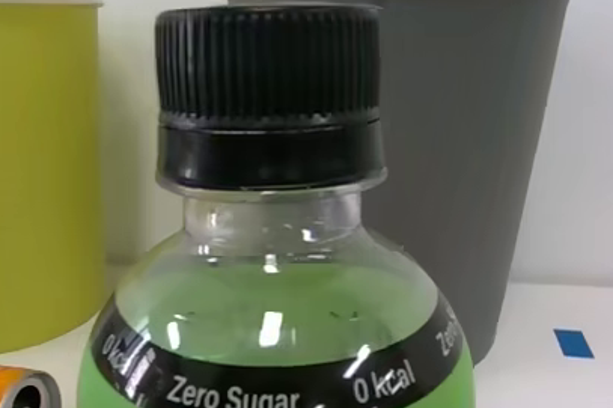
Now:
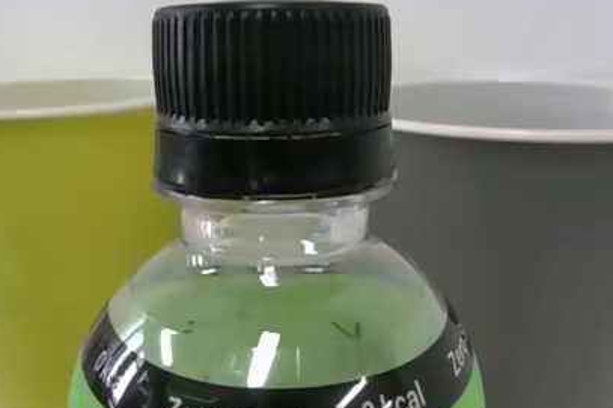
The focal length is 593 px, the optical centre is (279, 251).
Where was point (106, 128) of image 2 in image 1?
[6, 18]
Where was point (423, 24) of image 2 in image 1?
out of view
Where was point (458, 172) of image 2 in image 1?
hidden
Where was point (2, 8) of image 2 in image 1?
out of view
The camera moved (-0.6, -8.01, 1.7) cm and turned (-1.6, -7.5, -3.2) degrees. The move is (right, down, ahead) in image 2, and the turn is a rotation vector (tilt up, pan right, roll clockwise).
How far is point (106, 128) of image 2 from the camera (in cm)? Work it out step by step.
Match in image 1: (6, 18)
Lens distortion: small
With the camera's turn undone = (6, 18) rotated by (1.6, 7.5, 3.2) degrees = (106, -2)
Disparity in y = -2 - 128 = -130 px
Pixels from centre = -2 - 251 = -253 px
Depth = (focal length * move down - pixels from centre * move ahead) / disparity = (593 * (-8.01) - (-253) * 1.7) / (-130) = (-4749.93 - (-430.1)) / (-130) = -4319.83 / (-130) = 33.2 cm
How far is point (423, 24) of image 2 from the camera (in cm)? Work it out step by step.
Match in image 1: out of view, so can't triangulate
Depth by eye ≈ 40.3 cm
